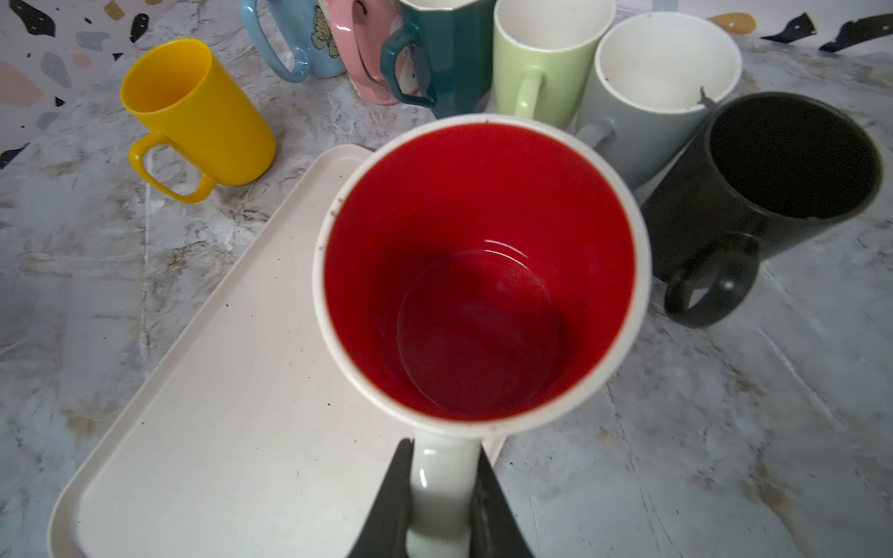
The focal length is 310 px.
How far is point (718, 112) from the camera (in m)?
0.179
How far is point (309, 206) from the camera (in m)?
0.314
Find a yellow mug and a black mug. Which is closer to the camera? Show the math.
Yellow mug: at (178, 66), depth ≈ 28.5 cm
Black mug: at (776, 171), depth ≈ 19.9 cm
Compare the depths: 19.9 < 28.5
Answer: black mug
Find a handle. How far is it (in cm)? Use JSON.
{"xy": [736, 249], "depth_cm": 17.3}
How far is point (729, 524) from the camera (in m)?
0.192
